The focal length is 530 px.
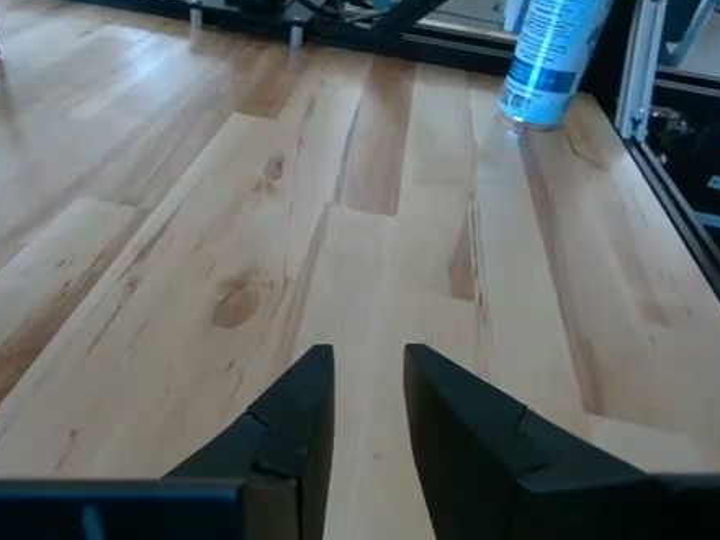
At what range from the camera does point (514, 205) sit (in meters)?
0.355

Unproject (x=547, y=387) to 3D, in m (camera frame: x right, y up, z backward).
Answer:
(0.081, -0.051, -0.234)

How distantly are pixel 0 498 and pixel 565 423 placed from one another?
221 millimetres

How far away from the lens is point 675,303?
29.8 centimetres

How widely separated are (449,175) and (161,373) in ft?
0.796

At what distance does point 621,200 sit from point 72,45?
0.472 metres

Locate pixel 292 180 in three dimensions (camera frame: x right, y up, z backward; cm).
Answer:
(-4.3, 5.6, -33.5)

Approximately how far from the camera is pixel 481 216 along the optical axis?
1.105 ft

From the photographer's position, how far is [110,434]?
180mm

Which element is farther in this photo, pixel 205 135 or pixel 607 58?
pixel 607 58

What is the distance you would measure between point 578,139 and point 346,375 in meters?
0.342

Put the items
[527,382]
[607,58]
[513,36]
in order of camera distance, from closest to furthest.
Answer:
[527,382] → [607,58] → [513,36]

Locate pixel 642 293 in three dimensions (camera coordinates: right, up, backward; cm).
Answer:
(15.4, -1.3, -30.0)

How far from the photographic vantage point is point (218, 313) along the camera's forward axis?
0.235 m

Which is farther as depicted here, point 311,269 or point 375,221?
point 375,221

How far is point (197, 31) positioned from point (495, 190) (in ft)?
1.194

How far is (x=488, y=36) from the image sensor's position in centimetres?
59.6

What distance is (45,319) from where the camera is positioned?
215 millimetres

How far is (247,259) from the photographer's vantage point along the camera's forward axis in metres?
0.267

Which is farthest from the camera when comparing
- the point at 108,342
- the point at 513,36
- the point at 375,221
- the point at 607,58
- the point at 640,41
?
the point at 513,36

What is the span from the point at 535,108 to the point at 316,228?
0.823ft

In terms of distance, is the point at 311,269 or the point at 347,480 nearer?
the point at 347,480

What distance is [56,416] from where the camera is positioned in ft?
0.596
